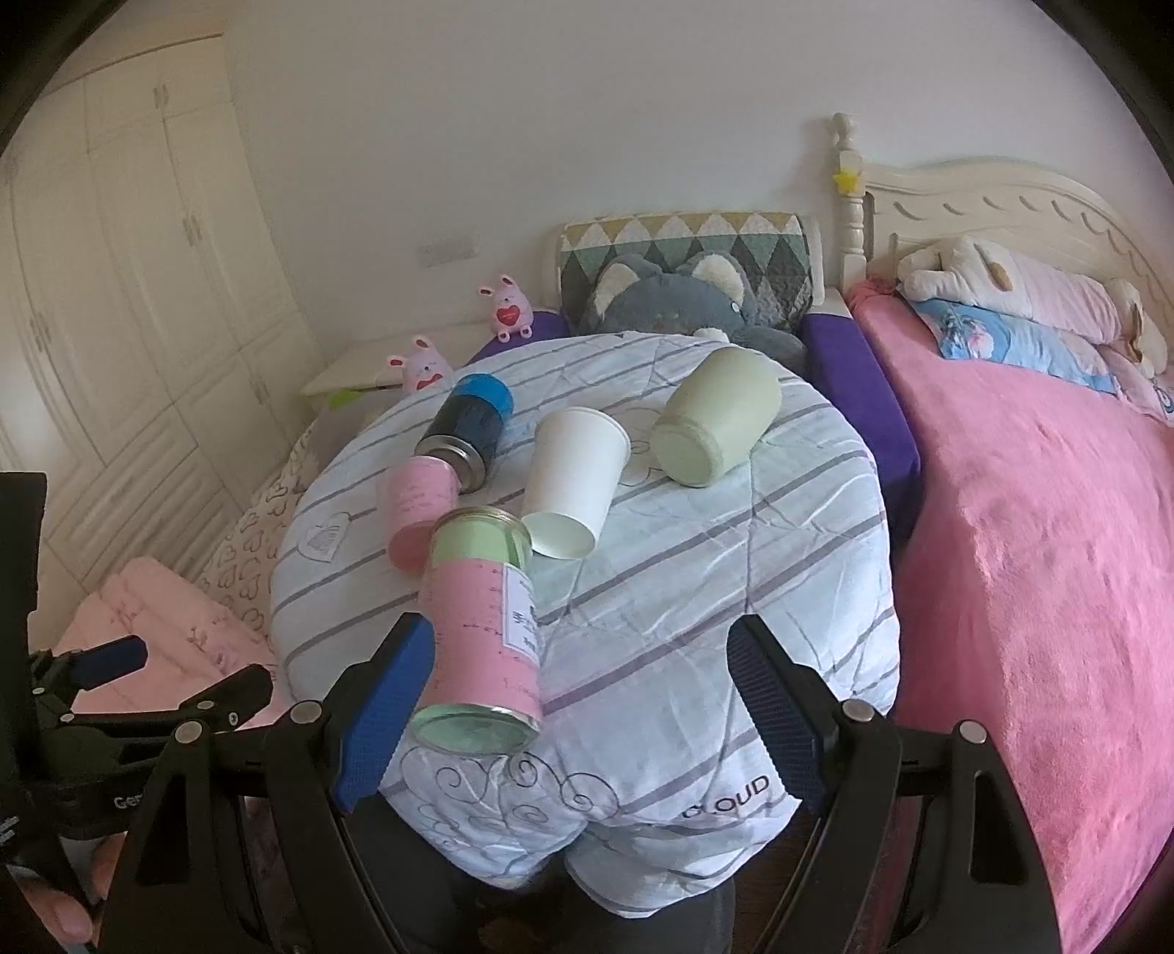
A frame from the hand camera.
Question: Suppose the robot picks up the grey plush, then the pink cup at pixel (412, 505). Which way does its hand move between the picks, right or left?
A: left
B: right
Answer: A

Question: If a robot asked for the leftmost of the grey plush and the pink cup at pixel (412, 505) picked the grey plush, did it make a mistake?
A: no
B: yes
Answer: B

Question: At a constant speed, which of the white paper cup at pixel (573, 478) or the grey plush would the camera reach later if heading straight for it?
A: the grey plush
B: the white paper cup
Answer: A

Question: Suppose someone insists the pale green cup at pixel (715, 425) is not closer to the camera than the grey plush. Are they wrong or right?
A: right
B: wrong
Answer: B

